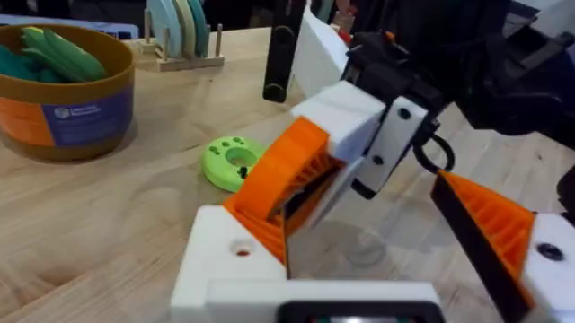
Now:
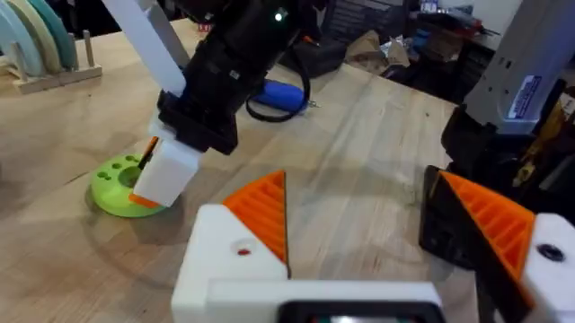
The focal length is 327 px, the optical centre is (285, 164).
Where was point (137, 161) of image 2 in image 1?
[242, 145]
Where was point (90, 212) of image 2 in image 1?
[197, 179]
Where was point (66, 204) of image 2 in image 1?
[181, 167]
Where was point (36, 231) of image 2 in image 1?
[155, 184]
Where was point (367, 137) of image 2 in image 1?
[464, 167]
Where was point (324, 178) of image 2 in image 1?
[412, 199]
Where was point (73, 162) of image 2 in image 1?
[190, 134]
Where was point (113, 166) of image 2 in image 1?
[222, 143]
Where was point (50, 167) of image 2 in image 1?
[173, 134]
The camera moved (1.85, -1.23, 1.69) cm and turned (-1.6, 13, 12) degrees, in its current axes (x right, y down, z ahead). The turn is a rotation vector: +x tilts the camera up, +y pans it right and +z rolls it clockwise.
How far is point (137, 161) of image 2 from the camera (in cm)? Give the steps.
Same point in image 1: (242, 145)
Lens distortion: small
Without the rotation = (242, 145) rotated by (1.6, -13, -12) degrees = (159, 152)
Shift in x = 159 - 137 = 22 px
Pixels from centre = 159 - 285 = -126 px
Depth = (focal length · move right - pixels from centre · move ahead) / shift = (327 · 1.85 - (-126) · 1.69) / 22 = (604.95 - (-212.94)) / 22 = 817.89 / 22 = 37.2 cm
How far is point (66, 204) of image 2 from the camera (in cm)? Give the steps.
Same point in image 1: (181, 167)
Lens distortion: small
Without the rotation = (181, 167) rotated by (1.6, -13, -12) degrees = (94, 190)
Shift in x = 94 - 66 = 28 px
Pixels from centre = 94 - 285 = -191 px
Depth = (focal length · move right - pixels from centre · move ahead) / shift = (327 · 1.85 - (-191) · 1.69) / 28 = (604.95 - (-322.79)) / 28 = 927.74 / 28 = 33.1 cm
